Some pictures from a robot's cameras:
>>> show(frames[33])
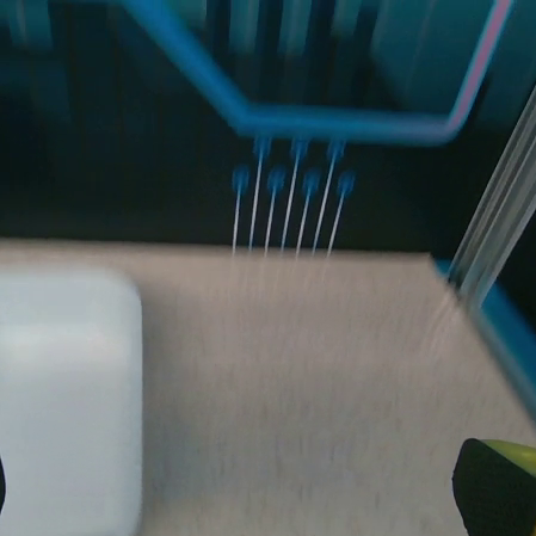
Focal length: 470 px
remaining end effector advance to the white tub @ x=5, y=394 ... 21.0 centimetres
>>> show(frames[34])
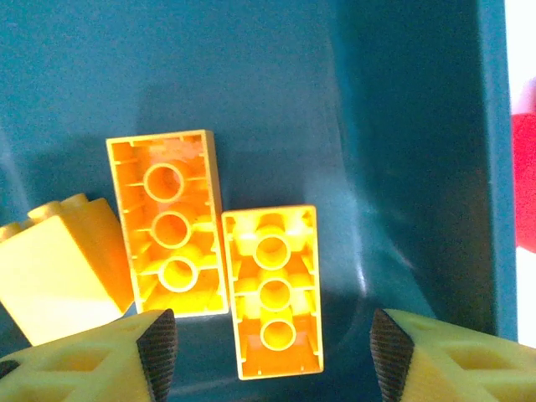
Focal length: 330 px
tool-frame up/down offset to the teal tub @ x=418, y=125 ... 5.2 centimetres up
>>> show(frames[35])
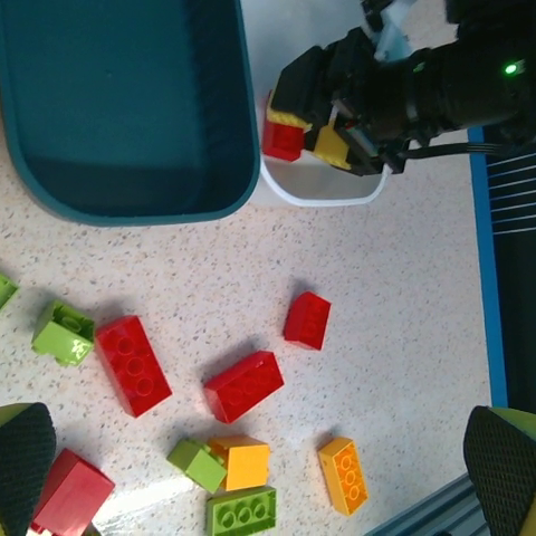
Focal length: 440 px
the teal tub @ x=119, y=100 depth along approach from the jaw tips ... 27.7 centimetres
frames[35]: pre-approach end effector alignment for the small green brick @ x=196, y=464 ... 4.3 centimetres left and 19.3 centimetres down
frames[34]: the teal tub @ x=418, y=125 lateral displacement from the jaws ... 3.9 centimetres right
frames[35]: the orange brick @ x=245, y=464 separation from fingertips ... 26.9 centimetres
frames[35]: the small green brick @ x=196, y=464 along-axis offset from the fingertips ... 14.4 centimetres
